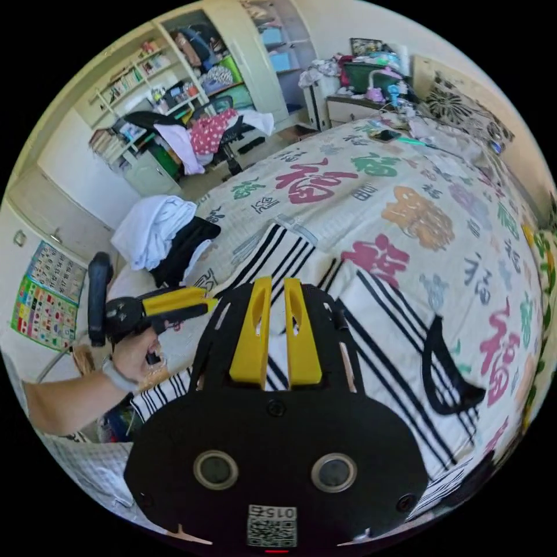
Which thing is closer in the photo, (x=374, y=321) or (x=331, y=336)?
(x=331, y=336)

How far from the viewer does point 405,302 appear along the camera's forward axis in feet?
0.651

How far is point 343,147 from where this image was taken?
1.275 feet

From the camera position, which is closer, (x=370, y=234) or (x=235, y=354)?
(x=235, y=354)

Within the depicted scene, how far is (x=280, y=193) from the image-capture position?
35.4 centimetres

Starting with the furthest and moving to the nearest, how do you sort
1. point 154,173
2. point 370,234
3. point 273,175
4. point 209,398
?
point 154,173
point 273,175
point 370,234
point 209,398

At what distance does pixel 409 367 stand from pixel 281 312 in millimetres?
203

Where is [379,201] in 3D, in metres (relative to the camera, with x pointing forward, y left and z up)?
(0.275, -0.202, 0.168)

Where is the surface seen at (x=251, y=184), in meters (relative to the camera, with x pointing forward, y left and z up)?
(0.404, 0.082, 0.272)

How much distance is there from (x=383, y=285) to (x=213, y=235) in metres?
0.337

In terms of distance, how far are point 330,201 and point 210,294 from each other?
301mm

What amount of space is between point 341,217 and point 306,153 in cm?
32.1

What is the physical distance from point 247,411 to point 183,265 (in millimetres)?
322

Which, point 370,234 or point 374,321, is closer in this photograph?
point 374,321

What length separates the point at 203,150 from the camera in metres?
0.533

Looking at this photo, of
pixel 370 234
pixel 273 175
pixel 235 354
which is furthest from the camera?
pixel 273 175

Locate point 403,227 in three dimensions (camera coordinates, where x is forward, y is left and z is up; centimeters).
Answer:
(24.3, -22.7, 10.4)

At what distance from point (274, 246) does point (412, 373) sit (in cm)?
29.9

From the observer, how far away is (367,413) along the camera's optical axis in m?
0.041

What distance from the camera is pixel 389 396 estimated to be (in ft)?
0.513

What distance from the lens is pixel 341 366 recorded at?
61 millimetres

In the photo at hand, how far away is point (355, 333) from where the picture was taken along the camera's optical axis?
0.200 metres

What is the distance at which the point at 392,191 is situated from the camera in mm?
277
